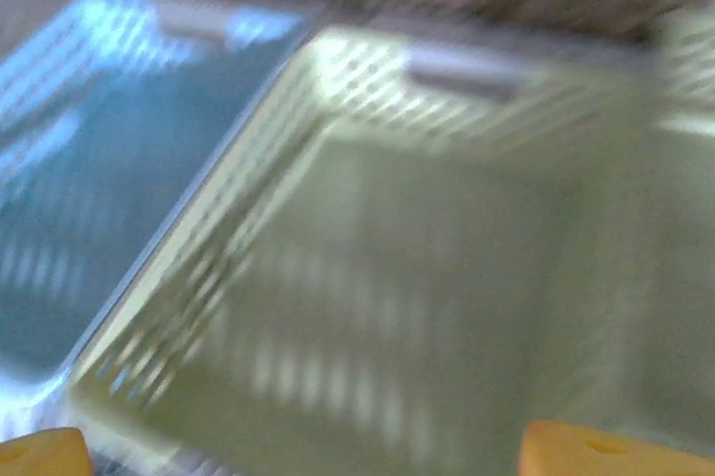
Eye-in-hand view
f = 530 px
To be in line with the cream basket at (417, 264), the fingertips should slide 3.0 in right.
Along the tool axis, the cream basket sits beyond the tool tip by 9.2 in.
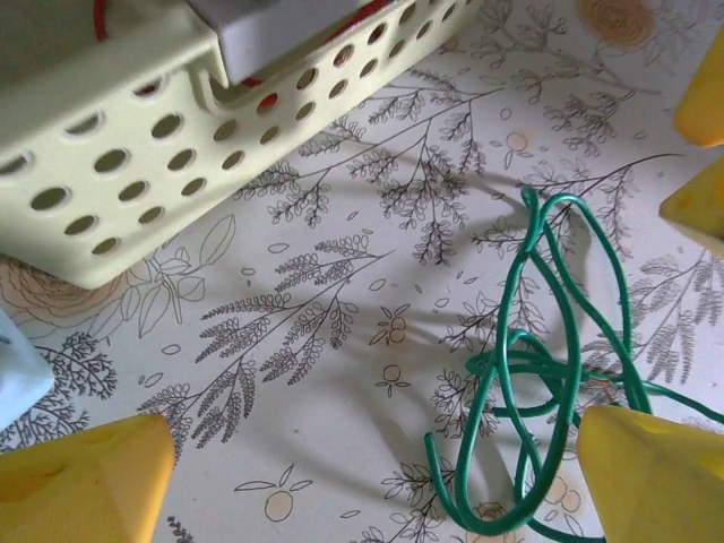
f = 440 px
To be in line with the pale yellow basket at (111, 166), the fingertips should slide 2.4 in left.
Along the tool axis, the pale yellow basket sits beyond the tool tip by 1.2 in.
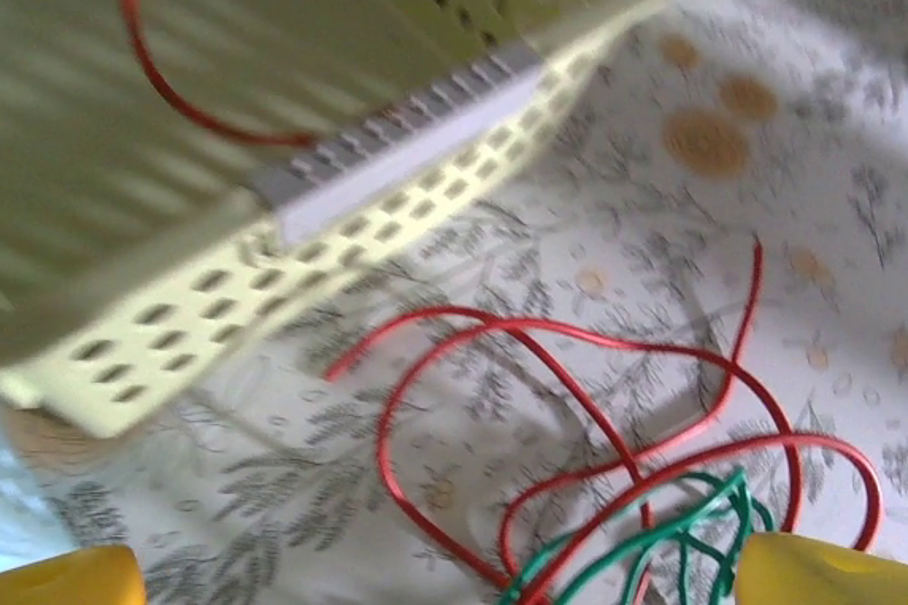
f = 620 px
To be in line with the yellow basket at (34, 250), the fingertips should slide 5.0 in left.
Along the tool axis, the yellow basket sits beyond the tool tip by 4.7 in.
